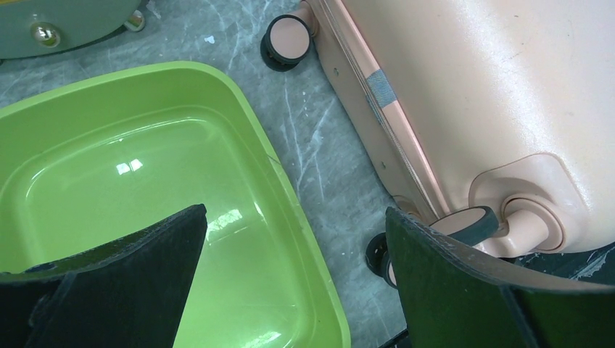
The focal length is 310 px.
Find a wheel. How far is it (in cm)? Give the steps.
Location: (287, 40)
Opposite edges: (272, 69), (299, 18)
Span in pixels = sqrt((299 - 272)^2 + (69 - 18)^2) = 58 px
True span: about 6.8 cm
Depth = focal length * true span / span in pixels = 310 * 6.8 / 58 = 36.3 cm
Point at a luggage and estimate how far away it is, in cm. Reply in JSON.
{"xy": [473, 83], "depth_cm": 21.7}
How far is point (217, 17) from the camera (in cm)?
40.3
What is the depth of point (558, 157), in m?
0.20
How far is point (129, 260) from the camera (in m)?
0.09
